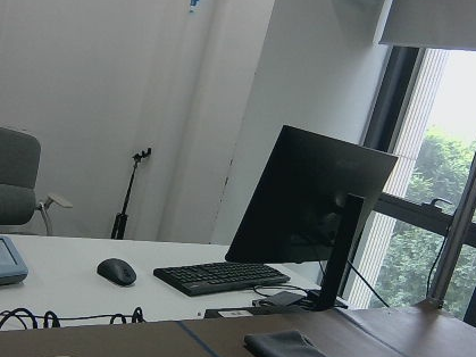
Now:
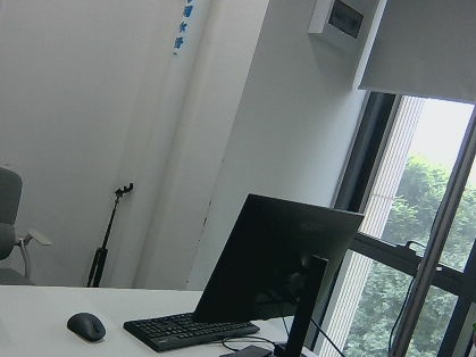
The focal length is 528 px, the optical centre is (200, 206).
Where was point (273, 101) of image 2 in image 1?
[293, 57]
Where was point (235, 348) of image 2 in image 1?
[267, 294]
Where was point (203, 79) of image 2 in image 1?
[221, 36]
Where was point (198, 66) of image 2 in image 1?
[215, 24]
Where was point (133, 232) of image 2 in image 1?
[153, 196]
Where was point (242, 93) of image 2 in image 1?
[262, 48]
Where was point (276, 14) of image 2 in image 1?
out of view
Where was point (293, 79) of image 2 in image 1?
[313, 33]
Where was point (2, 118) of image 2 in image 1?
[18, 82]
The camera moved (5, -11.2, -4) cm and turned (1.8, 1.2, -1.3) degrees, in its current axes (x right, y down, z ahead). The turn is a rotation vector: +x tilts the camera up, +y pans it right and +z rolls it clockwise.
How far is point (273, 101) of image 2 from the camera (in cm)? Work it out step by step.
Match in image 1: (293, 57)
Lens distortion: small
Without the rotation = (293, 57) rotated by (-1.8, -1.2, 1.3) degrees = (284, 77)
Disparity in y = 77 - 101 = -24 px
Pixels from centre = 77 - 206 = -129 px
Depth = (focal length * move down - pixels from centre * move ahead) / disparity = (528 * (-11.2) - (-129) * (-4)) / (-24) = (-5913.6 - 516) / (-24) = -6429.6 / (-24) = 267.9 cm
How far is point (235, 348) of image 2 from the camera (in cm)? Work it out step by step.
Match in image 1: (267, 294)
Lens distortion: small
Without the rotation = (267, 294) rotated by (-1.8, -1.2, 1.3) degrees = (254, 312)
Disparity in y = 312 - 348 = -36 px
Pixels from centre = 312 - 206 = 106 px
Depth = (focal length * move down - pixels from centre * move ahead) / disparity = (528 * (-11.2) - 106 * (-4)) / (-36) = (-5913.6 - (-424)) / (-36) = -5489.6 / (-36) = 152.5 cm
